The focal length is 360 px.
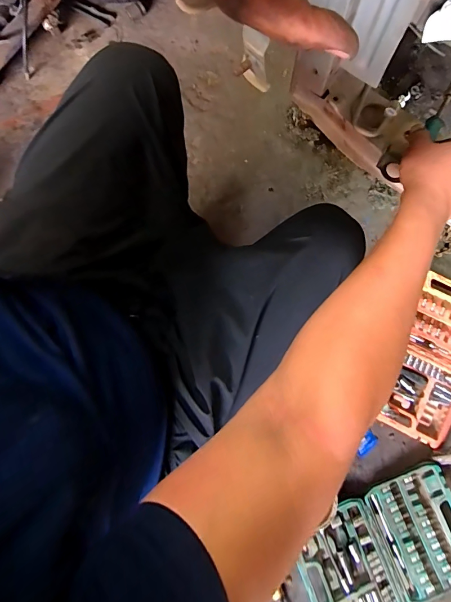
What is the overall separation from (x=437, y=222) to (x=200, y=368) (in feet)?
1.100

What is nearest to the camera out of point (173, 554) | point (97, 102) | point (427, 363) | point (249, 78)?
point (173, 554)

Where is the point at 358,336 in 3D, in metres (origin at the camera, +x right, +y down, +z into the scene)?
(0.116, 0.026, 0.310)

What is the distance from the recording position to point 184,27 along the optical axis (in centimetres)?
99.0

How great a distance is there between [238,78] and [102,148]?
0.697m

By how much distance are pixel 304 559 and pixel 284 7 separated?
43.94 inches

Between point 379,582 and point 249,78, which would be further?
point 379,582

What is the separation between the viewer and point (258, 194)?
96.9 cm

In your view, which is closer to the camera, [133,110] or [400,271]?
[400,271]

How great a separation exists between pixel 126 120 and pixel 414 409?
0.910 m

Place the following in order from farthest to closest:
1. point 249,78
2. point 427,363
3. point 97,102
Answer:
1. point 427,363
2. point 97,102
3. point 249,78

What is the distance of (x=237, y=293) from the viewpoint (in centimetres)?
51.5

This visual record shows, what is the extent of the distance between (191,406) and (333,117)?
428 mm

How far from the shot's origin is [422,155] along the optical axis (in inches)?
13.31

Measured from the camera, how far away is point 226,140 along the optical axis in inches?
38.80

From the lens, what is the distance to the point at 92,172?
485 millimetres

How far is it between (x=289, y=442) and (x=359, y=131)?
378 mm

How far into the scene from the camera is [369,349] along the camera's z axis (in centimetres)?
30.2

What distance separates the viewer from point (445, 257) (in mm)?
900

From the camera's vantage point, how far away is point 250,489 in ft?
0.882

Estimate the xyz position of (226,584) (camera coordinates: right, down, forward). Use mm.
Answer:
(5, 153, 248)

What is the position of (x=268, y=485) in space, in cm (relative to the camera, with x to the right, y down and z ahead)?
(3.2, 11.7, 27.4)

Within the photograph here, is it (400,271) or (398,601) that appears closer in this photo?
(400,271)
